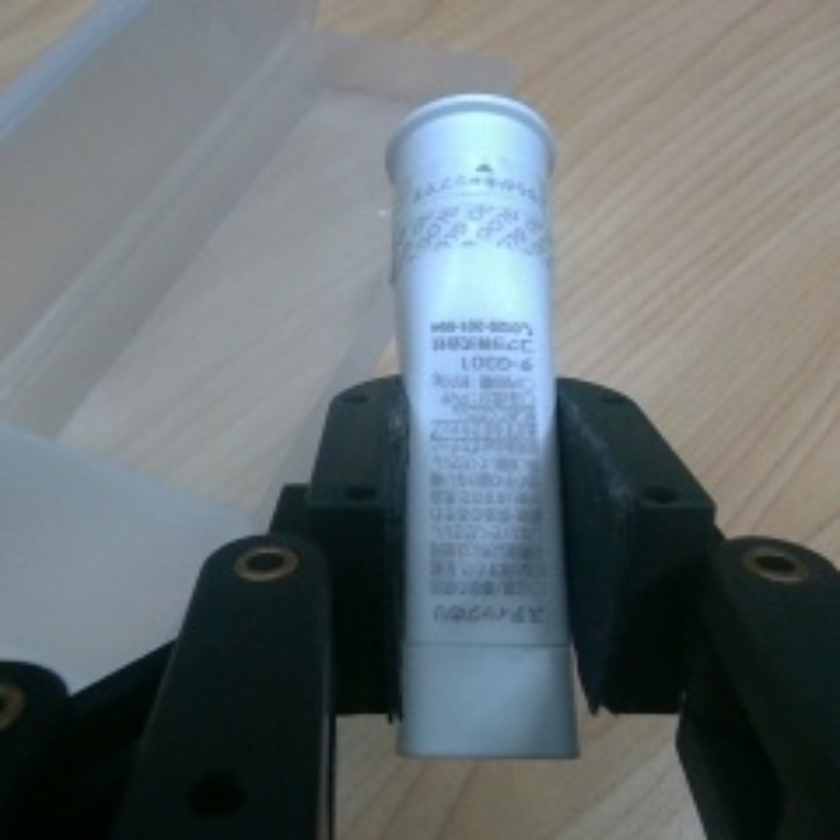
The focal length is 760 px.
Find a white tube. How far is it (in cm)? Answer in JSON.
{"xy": [470, 159], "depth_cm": 11.9}
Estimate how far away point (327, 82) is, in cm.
27.1
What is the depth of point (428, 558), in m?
0.091
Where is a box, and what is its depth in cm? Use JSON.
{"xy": [134, 236], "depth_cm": 20.9}
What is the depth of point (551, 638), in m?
0.088
